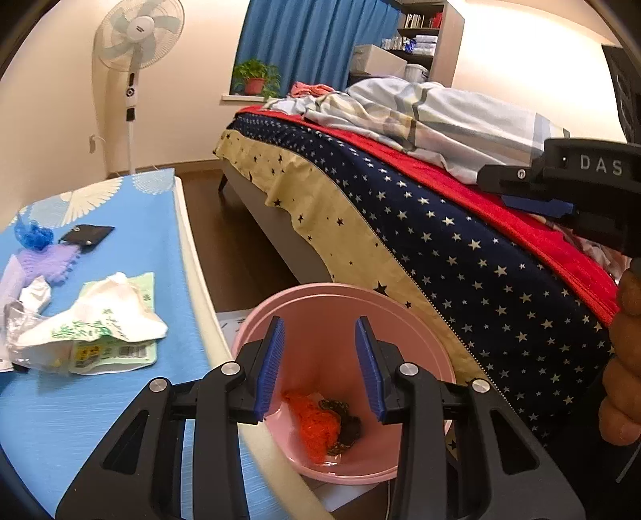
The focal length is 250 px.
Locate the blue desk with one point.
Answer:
(120, 404)

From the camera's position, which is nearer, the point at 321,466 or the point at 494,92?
the point at 321,466

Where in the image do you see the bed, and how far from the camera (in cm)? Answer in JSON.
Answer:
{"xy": [441, 240], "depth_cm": 25.1}

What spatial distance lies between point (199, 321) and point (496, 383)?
1.065 feet

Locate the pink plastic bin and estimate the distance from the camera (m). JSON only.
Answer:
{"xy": [405, 316], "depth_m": 0.316}

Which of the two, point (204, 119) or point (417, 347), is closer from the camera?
point (417, 347)

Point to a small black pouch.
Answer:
(86, 234)

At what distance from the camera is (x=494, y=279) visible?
21.1 centimetres

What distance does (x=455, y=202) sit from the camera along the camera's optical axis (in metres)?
0.255

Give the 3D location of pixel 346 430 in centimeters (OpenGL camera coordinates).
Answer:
(4.6, -30.0, -36.1)

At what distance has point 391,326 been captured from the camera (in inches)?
12.97

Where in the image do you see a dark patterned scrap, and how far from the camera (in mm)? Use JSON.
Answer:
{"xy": [347, 426], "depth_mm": 368}

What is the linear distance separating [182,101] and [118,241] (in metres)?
1.308

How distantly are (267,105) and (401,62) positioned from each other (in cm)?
211.8

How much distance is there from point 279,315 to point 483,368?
10.26 inches

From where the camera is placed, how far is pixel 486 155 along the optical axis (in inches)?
10.91

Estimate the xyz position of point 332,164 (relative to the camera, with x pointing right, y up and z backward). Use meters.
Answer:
(0.020, 0.165, -0.398)

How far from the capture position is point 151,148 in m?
1.108

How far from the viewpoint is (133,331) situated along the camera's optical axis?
15.7cm

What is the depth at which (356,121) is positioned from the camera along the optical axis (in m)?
0.481

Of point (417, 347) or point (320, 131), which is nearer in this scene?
point (417, 347)

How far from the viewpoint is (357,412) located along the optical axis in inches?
15.87
